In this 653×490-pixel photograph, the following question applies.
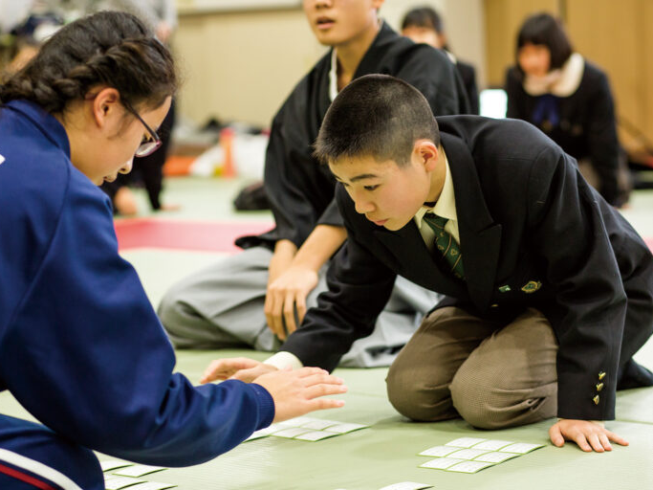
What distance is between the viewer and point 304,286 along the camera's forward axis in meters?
2.91

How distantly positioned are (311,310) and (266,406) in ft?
2.70

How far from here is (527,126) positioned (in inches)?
88.9

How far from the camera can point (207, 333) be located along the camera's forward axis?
11.3 feet

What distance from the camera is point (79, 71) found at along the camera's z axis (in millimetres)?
1540

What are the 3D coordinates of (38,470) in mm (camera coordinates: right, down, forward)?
(-439, 344, 1502)

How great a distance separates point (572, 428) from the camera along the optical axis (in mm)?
2171

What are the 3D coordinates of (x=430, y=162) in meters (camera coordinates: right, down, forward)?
(0.23, -0.18, 2.18)

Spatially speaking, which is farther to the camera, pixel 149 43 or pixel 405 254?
pixel 405 254

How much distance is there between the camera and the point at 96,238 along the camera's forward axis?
1.46m

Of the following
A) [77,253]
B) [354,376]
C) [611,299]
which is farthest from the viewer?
[354,376]

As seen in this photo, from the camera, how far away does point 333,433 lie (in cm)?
239

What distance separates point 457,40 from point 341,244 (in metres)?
7.24

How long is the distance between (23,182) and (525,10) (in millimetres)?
8873

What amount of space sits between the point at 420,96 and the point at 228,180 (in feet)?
23.7

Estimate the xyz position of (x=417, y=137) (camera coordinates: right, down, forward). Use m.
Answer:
(0.20, -0.23, 2.14)

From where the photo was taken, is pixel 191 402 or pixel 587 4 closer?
pixel 191 402

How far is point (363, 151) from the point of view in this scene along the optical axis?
81.1 inches

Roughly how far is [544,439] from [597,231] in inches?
19.5

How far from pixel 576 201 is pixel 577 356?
35cm

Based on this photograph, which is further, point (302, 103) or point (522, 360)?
point (302, 103)

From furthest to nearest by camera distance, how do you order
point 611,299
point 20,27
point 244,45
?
point 244,45 > point 20,27 > point 611,299

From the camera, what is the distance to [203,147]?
10431mm
